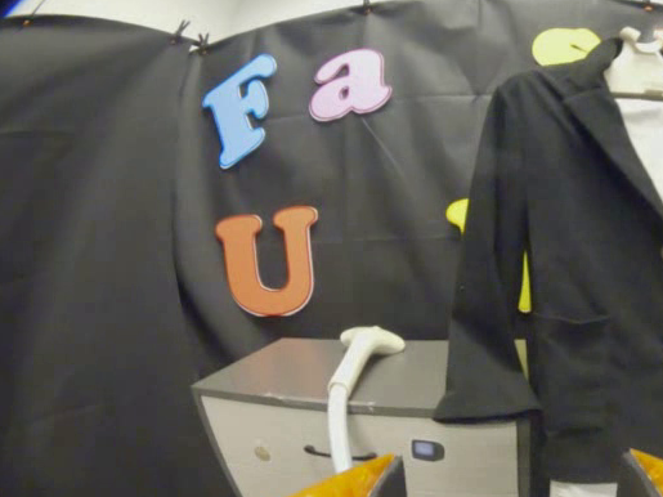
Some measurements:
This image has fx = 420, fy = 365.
The point at 478,305 sits 0.513 metres from the camera.
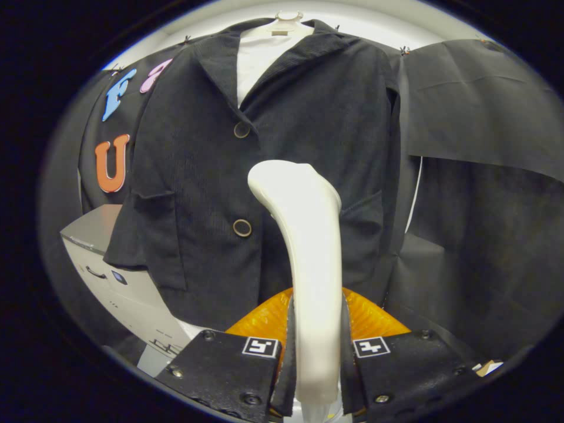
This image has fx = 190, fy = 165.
The point at 205,262 sits 0.233 metres from the camera.
